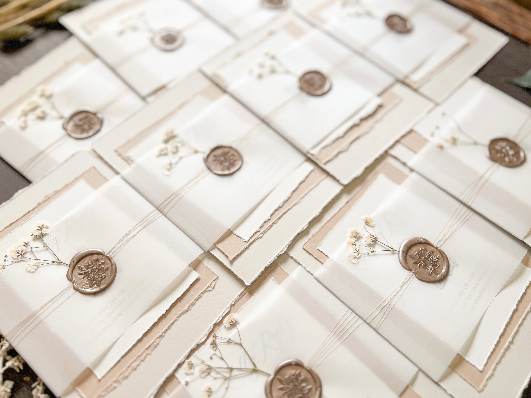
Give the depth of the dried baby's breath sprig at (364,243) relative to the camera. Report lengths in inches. About 12 inches.
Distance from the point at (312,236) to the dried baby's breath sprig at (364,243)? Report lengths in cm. Best guess: 3 centimeters.
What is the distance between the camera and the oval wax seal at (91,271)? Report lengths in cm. Depth: 28 centimeters.
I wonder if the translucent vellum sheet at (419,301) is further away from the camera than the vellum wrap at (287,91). nope
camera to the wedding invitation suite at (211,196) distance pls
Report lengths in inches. Maybe 12 inches.
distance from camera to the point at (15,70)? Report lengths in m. Its depth is about 0.37 meters.
